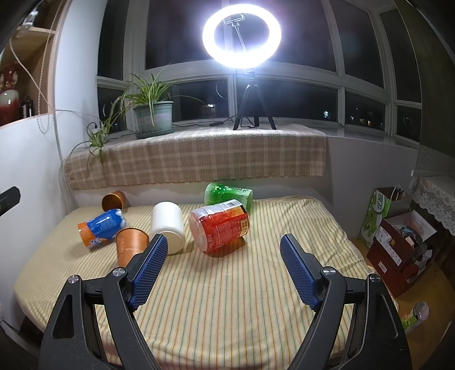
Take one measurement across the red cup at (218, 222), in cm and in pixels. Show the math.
Physical size ≈ 7.4 cm
Edge pixels: (213, 205), (226, 243)
Apparent size = √((226 − 213)² + (243 − 205)²) = 40 px
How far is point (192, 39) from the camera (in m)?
0.871
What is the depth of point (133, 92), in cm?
97.3
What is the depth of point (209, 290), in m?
0.239
